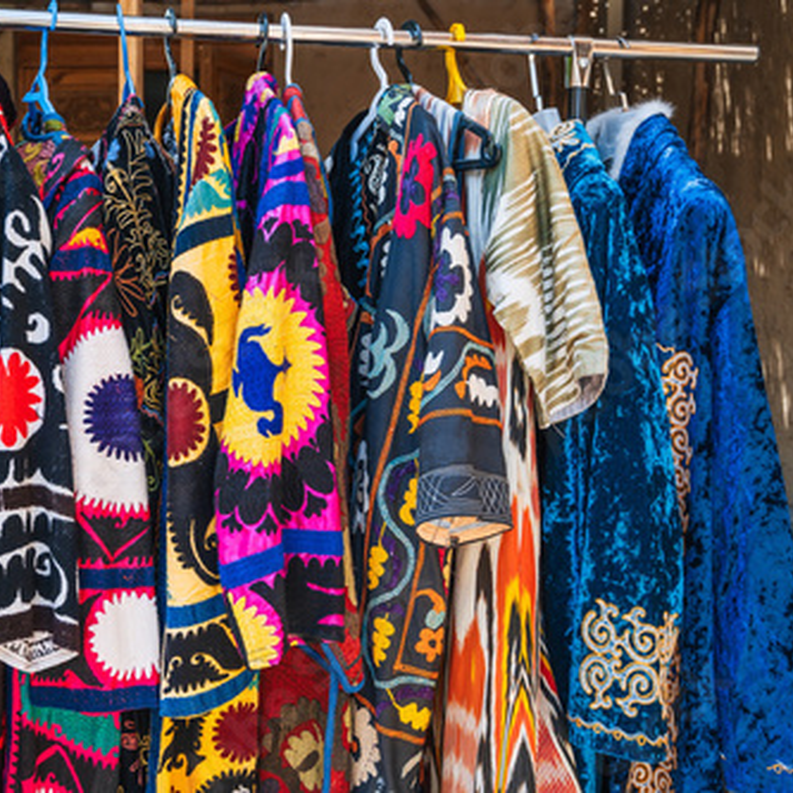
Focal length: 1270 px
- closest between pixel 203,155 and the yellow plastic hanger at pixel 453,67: pixel 203,155
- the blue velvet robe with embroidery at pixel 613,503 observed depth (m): 1.6
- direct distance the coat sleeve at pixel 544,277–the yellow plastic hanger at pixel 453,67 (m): 0.4
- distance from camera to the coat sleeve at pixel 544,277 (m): 1.6
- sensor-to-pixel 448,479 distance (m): 1.5
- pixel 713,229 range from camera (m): 1.7
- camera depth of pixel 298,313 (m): 1.5
